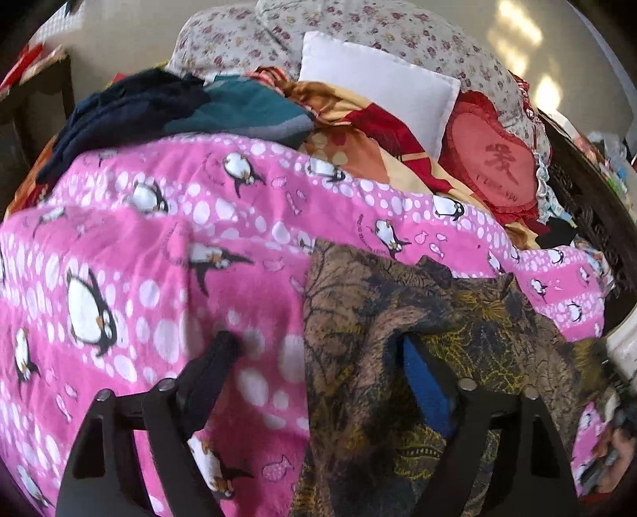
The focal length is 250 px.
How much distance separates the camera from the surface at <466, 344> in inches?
I'd estimate 5.6 inches.
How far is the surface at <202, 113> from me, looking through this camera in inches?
Around 11.0 inches.
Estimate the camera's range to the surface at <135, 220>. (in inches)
Maybe 5.8 inches.
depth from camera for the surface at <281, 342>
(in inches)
Roughly 4.6 inches from the viewpoint.
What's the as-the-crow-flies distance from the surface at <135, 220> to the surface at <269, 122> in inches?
It comes to 10.2 inches.
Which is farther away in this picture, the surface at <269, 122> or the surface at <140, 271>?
The surface at <269, 122> is further away.
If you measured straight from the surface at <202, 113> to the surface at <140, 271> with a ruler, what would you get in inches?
Roughly 11.5 inches.
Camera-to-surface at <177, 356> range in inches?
Approximately 3.9 inches.
